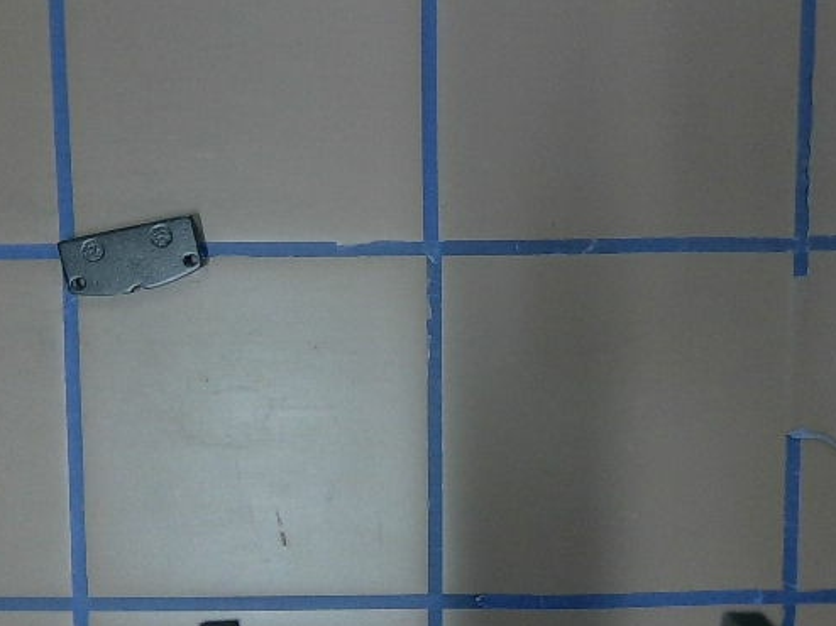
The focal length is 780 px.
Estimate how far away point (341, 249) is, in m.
0.516
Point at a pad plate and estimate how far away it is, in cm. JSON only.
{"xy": [132, 256], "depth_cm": 50.7}
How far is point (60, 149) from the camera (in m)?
0.510
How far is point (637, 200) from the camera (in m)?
0.514
